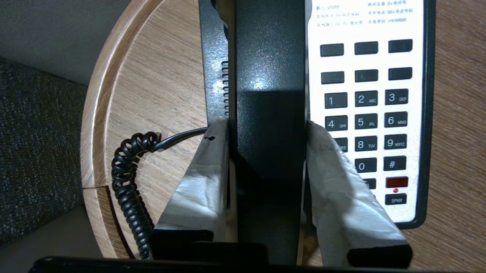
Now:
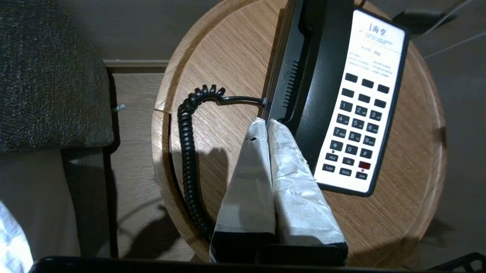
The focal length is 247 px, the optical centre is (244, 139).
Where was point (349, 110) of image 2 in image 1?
[343, 104]
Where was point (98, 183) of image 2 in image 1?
hidden
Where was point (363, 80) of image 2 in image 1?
[357, 45]
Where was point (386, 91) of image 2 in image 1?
[408, 47]
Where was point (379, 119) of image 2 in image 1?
[404, 100]
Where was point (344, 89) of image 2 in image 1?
[324, 74]
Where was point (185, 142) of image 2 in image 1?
[129, 222]
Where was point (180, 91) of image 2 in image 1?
[109, 154]
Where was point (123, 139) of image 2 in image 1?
hidden
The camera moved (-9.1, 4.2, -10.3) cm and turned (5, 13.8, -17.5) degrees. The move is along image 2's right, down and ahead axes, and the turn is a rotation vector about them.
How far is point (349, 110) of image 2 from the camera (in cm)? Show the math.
Match in image 1: (343, 104)
Lens distortion: small
Corrected for the turn = (343, 104) rotated by (-5, -13.8, 17.5) degrees = (282, 148)
Parallax in x = 282 - 349 = -67 px
Pixels from centre = 282 - 244 = 38 px
Depth = (focal length · move right - pixels from centre · move ahead) / parallax = (247 · (-9.1) - 38 · (-10.3)) / (-67) = (-2247.7 - (-391.4)) / (-67) = -1856.3 / (-67) = 27.7 cm
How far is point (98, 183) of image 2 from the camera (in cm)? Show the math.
Match in image 1: hidden, so can't triangulate
Depth by eye ≈ 62.4 cm
